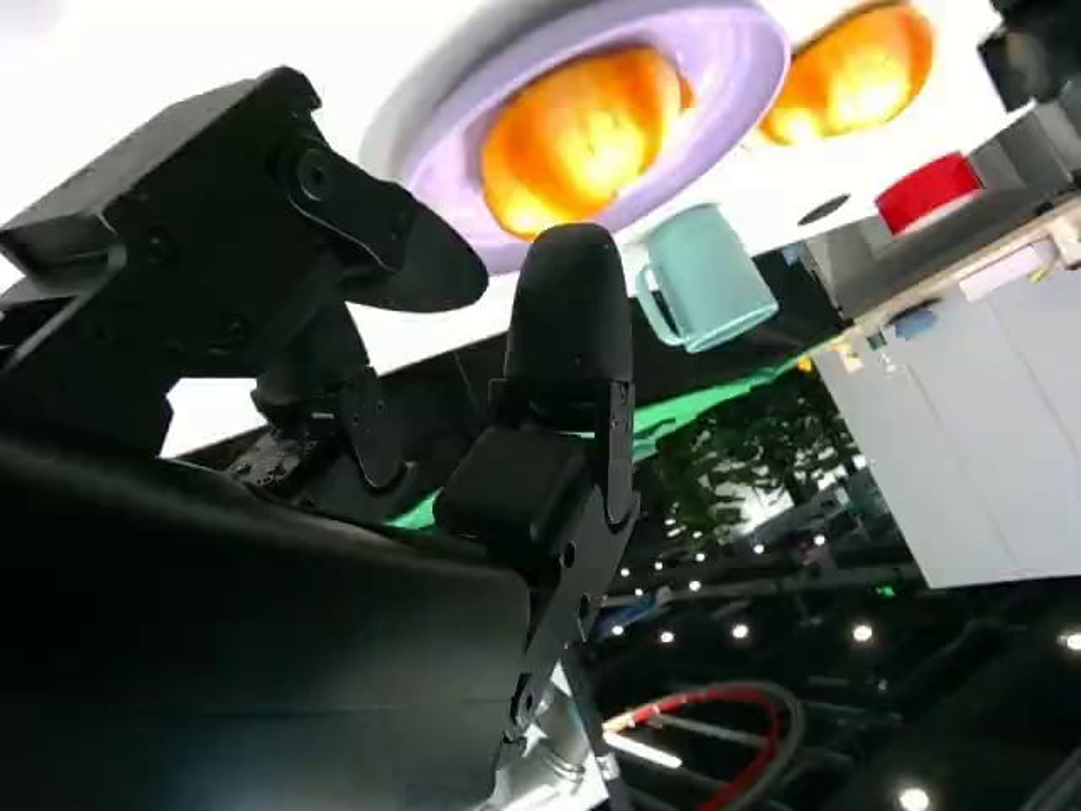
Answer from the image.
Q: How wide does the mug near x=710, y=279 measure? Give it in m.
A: 0.095 meters
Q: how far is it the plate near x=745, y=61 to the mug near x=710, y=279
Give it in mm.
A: 206 millimeters
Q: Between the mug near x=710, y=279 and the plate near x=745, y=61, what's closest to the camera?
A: the plate
